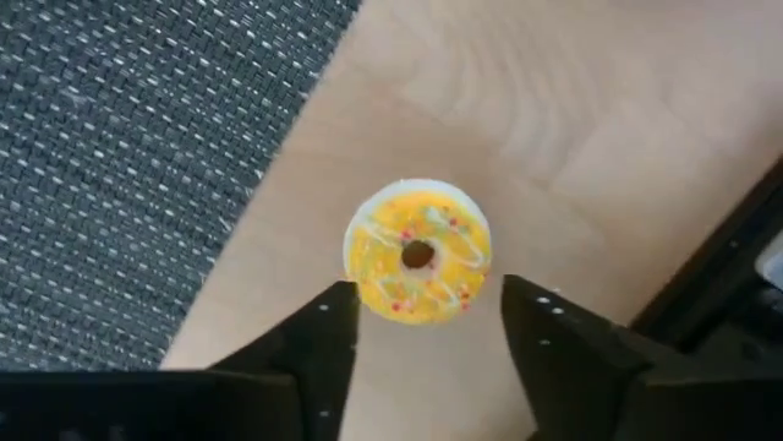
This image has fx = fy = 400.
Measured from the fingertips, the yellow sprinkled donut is 24 millimeters away.
